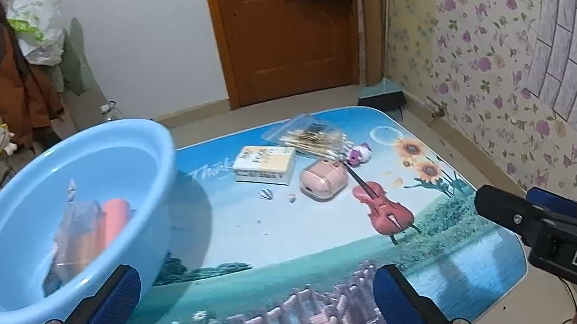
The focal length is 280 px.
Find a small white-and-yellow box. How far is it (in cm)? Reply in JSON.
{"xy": [264, 163], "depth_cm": 30.6}
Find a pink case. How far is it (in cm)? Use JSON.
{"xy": [323, 178], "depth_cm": 26.6}
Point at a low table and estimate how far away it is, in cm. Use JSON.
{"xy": [302, 269], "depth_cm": 22.4}
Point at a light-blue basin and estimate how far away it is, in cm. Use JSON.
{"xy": [162, 169], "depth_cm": 19.1}
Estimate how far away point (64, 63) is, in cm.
100.2
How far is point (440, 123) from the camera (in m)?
1.186
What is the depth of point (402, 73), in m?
1.377
